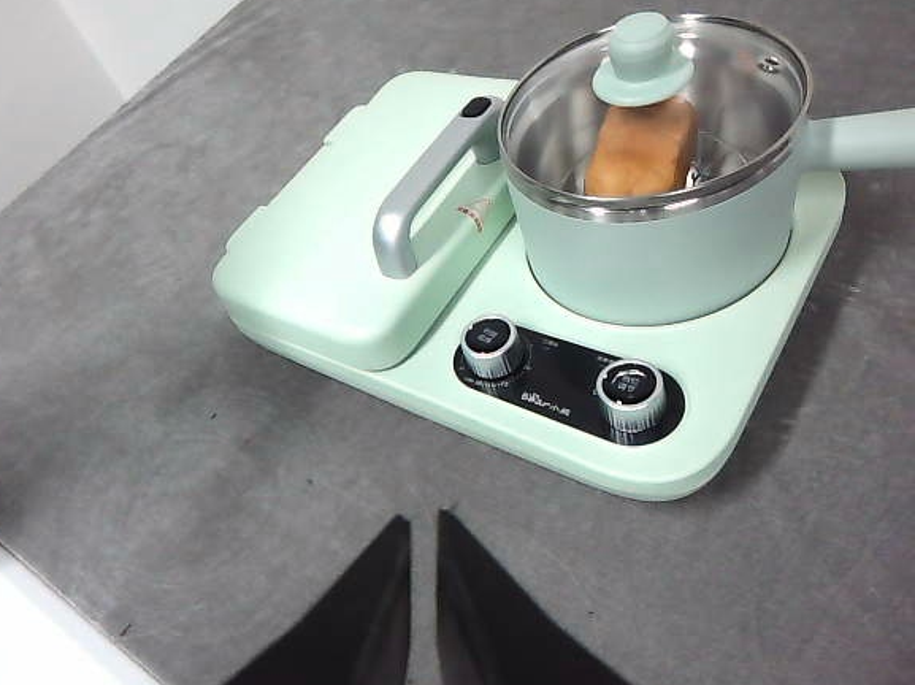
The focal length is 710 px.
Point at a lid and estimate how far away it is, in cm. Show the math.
Location: (747, 84)
Edges: (503, 117), (804, 117)
Apparent size = 804 − 503 = 301 px
Physical size ≈ 15.0 cm
Distance = focal length × physical size / apparent size = 710 × 15.0 / 301 = 35.4 cm
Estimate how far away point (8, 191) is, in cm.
141.9
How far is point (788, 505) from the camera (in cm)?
37.6
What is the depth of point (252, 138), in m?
0.769
